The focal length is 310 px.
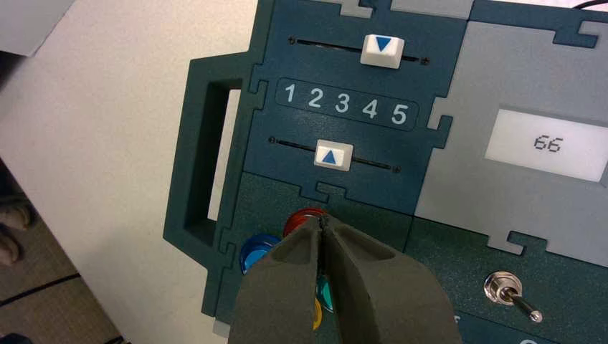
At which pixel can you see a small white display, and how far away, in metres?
(548,143), 0.143 metres

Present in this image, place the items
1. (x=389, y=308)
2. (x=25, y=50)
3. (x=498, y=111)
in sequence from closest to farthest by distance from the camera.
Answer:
1. (x=389, y=308)
2. (x=498, y=111)
3. (x=25, y=50)

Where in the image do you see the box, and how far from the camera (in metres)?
(430, 186), 0.157 metres

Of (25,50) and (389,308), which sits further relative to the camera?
(25,50)

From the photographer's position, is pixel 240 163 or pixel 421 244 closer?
pixel 421 244

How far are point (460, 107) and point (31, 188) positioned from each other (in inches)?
17.23

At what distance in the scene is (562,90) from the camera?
140 mm

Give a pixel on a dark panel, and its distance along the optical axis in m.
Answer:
[345, 105], 0.163 m

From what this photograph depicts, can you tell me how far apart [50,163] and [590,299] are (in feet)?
1.52

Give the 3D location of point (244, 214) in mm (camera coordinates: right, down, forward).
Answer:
(-35, 27, 183)

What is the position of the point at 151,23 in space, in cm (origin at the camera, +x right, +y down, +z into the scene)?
(-14.3, -13.9, 28.6)

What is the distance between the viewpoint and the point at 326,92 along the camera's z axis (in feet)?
0.54

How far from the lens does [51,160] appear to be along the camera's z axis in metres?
0.33

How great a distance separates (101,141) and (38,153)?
0.300ft

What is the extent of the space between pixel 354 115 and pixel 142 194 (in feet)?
0.80

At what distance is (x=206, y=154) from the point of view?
197 millimetres

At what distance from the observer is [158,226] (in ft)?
1.00

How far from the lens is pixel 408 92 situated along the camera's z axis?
155mm

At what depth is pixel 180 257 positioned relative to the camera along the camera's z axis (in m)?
0.30

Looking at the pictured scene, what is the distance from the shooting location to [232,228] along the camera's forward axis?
0.19 metres
